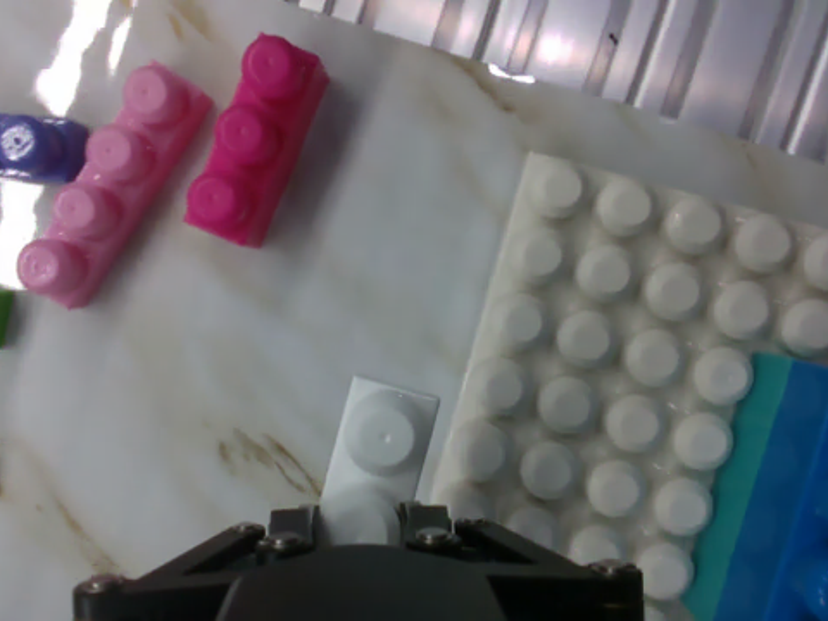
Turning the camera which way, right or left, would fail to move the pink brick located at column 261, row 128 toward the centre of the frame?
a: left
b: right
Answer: b
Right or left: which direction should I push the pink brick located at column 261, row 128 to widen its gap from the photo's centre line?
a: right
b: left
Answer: b
